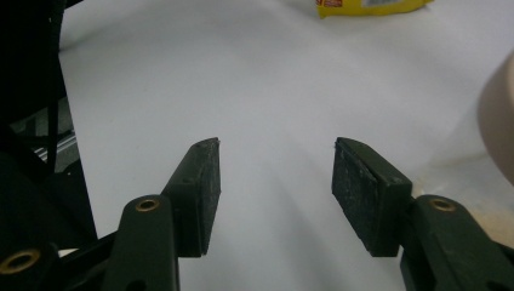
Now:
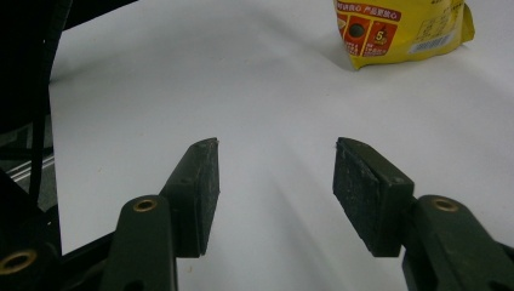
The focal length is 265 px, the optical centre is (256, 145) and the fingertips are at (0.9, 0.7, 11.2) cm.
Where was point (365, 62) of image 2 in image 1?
[328, 12]
